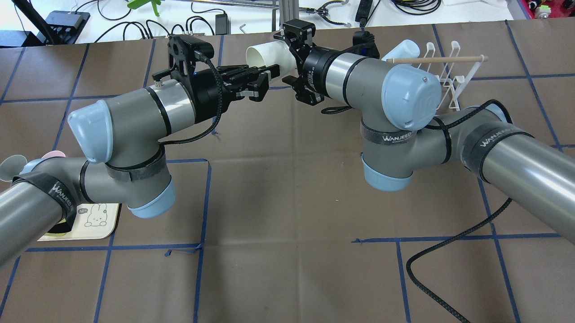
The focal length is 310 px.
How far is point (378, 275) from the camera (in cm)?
74.5
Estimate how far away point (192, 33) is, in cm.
117.6
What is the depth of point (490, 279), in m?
0.730
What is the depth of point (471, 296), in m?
0.718
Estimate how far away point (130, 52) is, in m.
1.091
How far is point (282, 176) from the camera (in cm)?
86.3
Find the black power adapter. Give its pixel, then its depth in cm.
(223, 22), 121.7 cm
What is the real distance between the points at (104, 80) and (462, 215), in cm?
115.3
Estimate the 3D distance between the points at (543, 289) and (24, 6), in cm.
178.7
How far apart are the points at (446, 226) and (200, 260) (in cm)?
61.9
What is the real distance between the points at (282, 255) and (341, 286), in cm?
15.5
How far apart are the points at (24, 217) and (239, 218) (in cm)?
48.4
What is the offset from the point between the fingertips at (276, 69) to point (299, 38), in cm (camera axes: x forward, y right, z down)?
-5.8, 4.1, -3.3
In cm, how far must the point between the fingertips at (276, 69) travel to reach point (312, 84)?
10.4
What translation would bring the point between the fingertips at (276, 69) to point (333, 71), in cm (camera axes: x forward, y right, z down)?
-11.7, 8.9, 3.8
